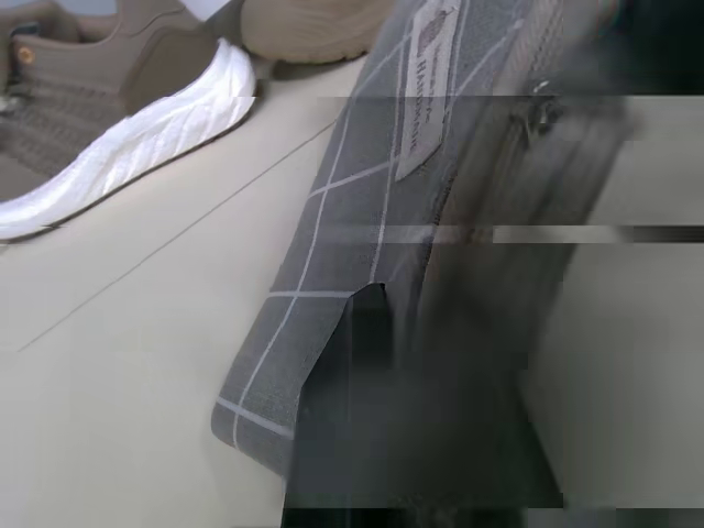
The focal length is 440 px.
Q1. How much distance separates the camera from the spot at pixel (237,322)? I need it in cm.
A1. 17.0

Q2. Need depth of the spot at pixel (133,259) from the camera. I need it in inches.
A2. 9.6

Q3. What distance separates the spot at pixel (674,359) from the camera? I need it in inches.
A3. 4.6

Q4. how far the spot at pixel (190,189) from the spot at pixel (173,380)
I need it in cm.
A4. 14.9

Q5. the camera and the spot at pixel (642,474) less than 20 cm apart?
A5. yep

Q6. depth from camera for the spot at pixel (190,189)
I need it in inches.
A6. 10.8

